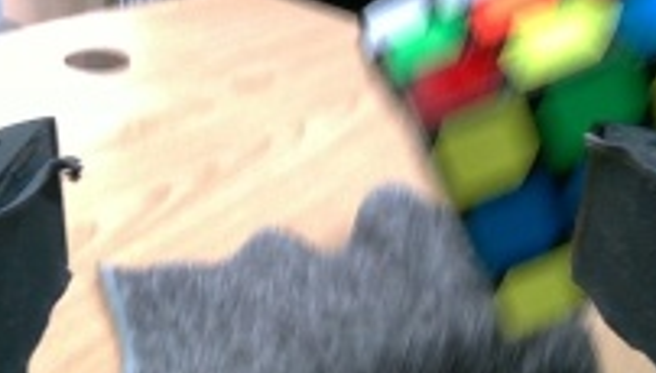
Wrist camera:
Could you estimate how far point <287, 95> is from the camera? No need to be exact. Maybe 49 centimeters.
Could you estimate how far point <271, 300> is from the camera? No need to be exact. Maybe 28 centimeters.
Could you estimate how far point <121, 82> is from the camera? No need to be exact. Maybe 47 centimeters.
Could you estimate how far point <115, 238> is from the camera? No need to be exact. Maybe 33 centimeters.
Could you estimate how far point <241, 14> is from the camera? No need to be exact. Maybe 63 centimeters.
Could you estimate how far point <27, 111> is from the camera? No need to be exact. Maybe 42 centimeters.
